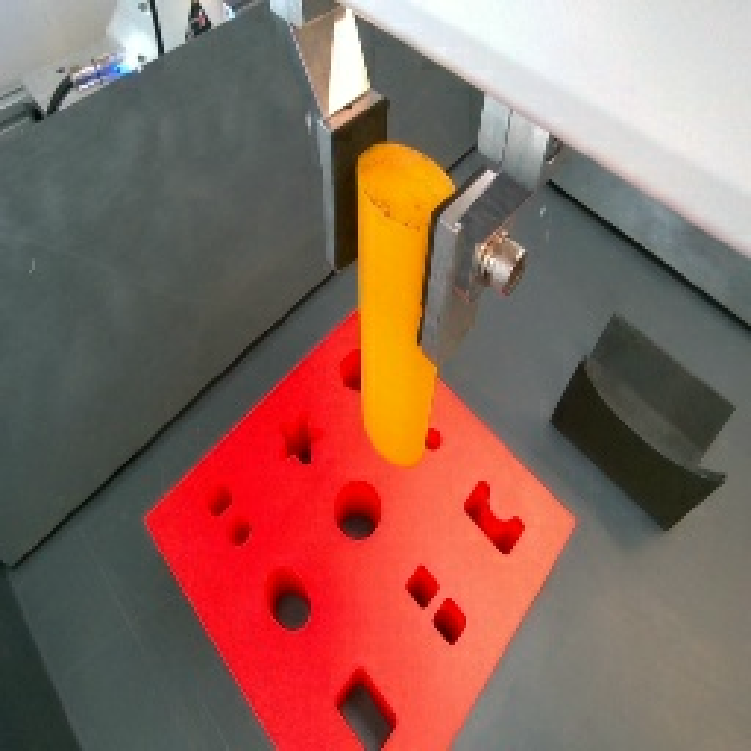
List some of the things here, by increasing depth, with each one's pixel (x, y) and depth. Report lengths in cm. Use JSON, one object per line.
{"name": "red board with holes", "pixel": [356, 599], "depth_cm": 31.5}
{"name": "black curved block", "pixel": [635, 412], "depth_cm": 44.3}

